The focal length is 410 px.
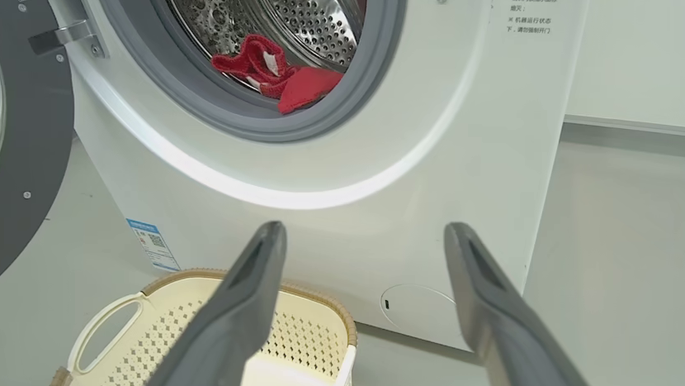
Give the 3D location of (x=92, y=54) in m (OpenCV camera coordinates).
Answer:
(-0.280, -0.155, 0.454)

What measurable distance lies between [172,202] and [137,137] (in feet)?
0.320

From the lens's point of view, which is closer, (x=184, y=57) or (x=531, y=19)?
(x=531, y=19)

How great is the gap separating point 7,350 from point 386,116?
673mm

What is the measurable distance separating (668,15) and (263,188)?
769 mm

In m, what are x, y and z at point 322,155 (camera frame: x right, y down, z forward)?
(-0.021, -0.038, 0.424)

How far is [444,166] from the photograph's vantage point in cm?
35.3

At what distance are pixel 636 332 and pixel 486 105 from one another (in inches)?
17.30

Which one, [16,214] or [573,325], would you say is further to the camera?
[573,325]

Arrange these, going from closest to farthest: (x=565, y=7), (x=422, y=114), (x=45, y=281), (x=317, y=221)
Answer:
(x=565, y=7) → (x=422, y=114) → (x=317, y=221) → (x=45, y=281)

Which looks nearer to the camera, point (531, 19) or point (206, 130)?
point (531, 19)

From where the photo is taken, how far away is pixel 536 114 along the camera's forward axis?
0.297m

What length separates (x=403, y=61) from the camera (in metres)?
0.332

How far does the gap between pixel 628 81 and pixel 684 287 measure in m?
0.421

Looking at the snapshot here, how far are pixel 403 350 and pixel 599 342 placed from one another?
0.259 meters

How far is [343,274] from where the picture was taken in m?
0.496

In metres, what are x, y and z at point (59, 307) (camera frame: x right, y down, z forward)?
(-0.470, 0.191, 0.668)

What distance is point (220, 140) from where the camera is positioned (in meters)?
0.471

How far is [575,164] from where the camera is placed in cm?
84.5

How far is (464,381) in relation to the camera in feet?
1.629

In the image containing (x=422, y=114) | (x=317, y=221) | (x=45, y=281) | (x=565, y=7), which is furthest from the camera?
(x=45, y=281)

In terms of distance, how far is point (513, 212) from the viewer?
355 millimetres

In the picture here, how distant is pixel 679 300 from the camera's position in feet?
1.839
